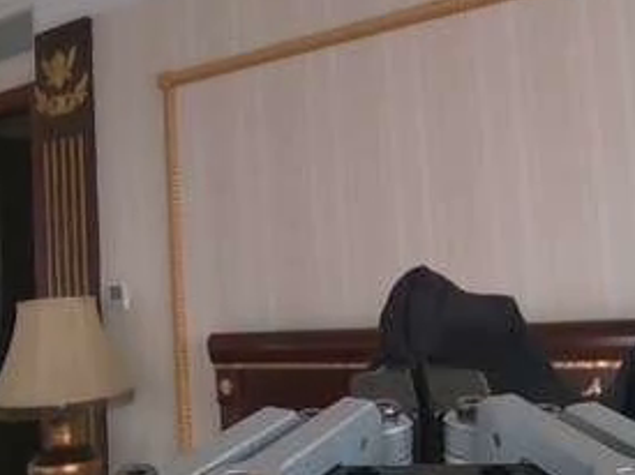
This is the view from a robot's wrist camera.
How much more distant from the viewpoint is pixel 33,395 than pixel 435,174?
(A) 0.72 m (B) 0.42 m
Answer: B
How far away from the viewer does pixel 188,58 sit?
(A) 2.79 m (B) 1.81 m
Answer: A
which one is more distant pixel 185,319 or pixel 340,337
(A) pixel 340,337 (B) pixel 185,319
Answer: B
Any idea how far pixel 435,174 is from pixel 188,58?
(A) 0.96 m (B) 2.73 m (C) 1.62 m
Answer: A
